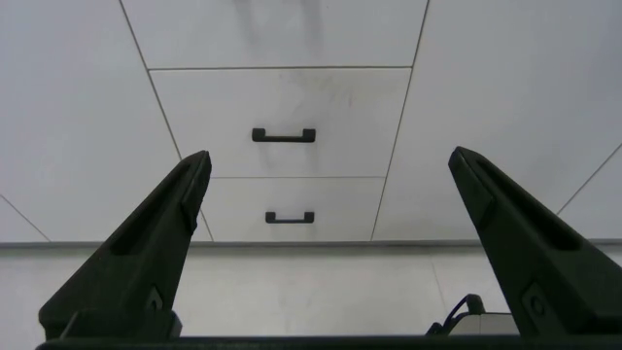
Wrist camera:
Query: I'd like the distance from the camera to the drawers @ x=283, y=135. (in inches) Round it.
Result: 21 inches
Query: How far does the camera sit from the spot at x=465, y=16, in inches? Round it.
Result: 16 inches
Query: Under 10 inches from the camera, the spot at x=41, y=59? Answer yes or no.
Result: No
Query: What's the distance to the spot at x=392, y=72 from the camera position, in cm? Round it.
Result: 45 centimetres
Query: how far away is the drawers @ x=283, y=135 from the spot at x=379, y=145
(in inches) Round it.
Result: 6 inches
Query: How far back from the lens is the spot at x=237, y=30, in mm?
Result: 409 millimetres
